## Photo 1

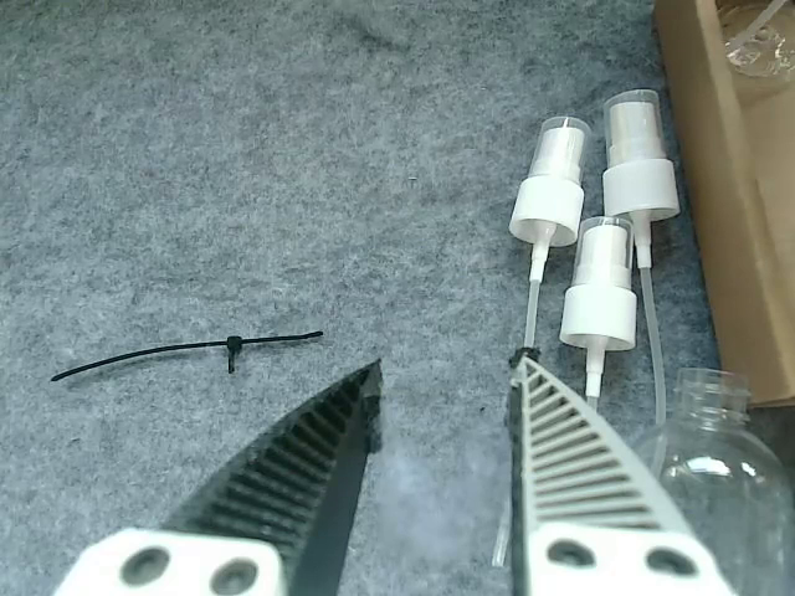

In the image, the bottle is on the right.
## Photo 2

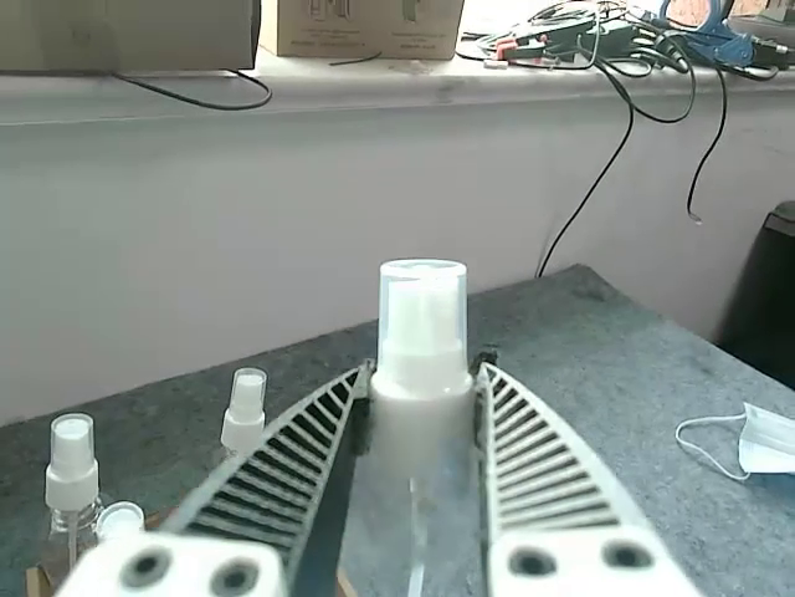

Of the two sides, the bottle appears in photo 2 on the left.
